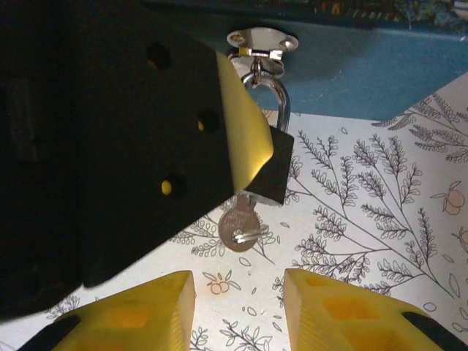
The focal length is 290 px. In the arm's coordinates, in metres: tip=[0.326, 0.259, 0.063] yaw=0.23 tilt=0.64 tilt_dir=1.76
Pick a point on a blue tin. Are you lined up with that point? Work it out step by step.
Blue tin: at (379, 65)
Where the gripper would land, going straight down: (235, 267)
Gap right in the image: about 0.052 m
Gap up in the image: about 0.075 m
Image right, in the arm's axes = (cos(yaw), sin(yaw)) = (cos(0.23), sin(0.23)) = (0.974, 0.228)
Image up, in the arm's axes = (-sin(yaw), cos(yaw)) = (-0.228, 0.974)
Move = gap right * image right + gap up * image up = 0.052 * (0.974, 0.228) + 0.075 * (-0.228, 0.974) = (0.034, 0.085) m
Target = tip + move = (0.326, 0.259) + (0.034, 0.085) = (0.360, 0.344) m
Distance to move = sqrt(0.034^2 + 0.085^2) = 0.092 m
Lined up (within 0.02 m)? 0.092 >= 0.02, so no
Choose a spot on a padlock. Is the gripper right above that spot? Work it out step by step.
Padlock: at (278, 165)
Where the gripper would land, going straight down: (235, 267)
Gap right in the image: about 0.015 m
Gap up in the image: about 0.041 m
Image right, in the arm's axes = (cos(yaw), sin(yaw)) = (cos(0.23), sin(0.23)) = (0.974, 0.228)
Image up, in the arm's axes = (-sin(yaw), cos(yaw)) = (-0.228, 0.974)
Move = gap right * image right + gap up * image up = 0.015 * (0.974, 0.228) + 0.041 * (-0.228, 0.974) = (0.005, 0.043) m
Target = tip + move = (0.326, 0.259) + (0.005, 0.043) = (0.331, 0.302) m
Distance to move = sqrt(0.005^2 + 0.043^2) = 0.043 m
Lined up (within 0.02 m)? 0.043 >= 0.02, so no
